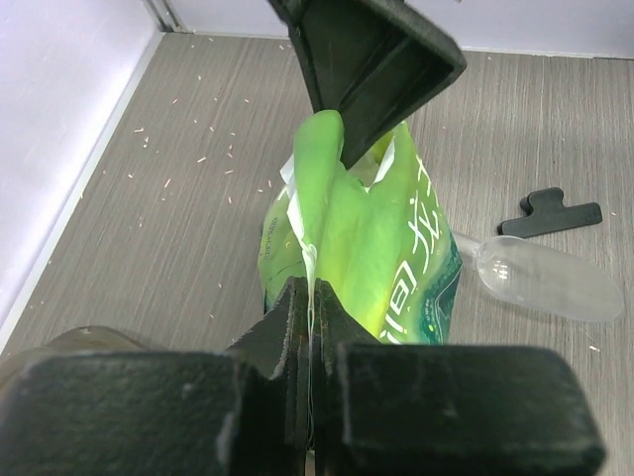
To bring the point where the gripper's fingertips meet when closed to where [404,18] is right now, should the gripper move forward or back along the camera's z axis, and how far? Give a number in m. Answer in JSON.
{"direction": "back", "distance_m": 0.024}

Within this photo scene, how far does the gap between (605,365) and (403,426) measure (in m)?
0.416

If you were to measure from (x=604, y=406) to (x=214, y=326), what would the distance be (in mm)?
372

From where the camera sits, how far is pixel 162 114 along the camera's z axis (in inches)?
21.34

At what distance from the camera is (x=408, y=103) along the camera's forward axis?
157mm

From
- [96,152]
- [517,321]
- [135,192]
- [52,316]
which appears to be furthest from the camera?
[96,152]

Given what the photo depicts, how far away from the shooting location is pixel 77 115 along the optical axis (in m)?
0.527

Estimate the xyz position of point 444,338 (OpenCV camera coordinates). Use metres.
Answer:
(0.091, 0.071, 0.279)

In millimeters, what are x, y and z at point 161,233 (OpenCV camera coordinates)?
(-188, -8, 469)

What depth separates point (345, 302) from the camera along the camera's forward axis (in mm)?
172

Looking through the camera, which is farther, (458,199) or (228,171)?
(228,171)

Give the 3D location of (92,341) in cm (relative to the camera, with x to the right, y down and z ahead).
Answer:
(-20.0, 9.0, 34.2)

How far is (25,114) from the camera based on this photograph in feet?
1.507

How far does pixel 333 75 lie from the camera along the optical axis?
0.156m

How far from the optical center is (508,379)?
33 millimetres

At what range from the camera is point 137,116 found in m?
0.549

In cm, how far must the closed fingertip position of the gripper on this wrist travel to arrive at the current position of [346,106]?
7.8

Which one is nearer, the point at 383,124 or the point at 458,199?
the point at 383,124

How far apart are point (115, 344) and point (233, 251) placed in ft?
0.506

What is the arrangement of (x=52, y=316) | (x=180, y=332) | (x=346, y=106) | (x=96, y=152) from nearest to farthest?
(x=346, y=106) → (x=180, y=332) → (x=52, y=316) → (x=96, y=152)

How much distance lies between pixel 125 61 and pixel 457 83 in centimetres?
48.7

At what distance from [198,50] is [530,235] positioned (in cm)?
52.1

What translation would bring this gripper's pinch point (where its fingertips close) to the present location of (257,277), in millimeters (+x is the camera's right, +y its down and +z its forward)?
(-64, 23, 280)

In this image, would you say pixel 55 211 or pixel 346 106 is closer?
pixel 346 106

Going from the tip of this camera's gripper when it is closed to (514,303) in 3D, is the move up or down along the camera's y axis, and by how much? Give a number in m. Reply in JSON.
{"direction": "down", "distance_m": 0.044}

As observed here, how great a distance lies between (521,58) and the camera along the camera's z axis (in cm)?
48.7

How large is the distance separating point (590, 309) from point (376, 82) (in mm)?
341
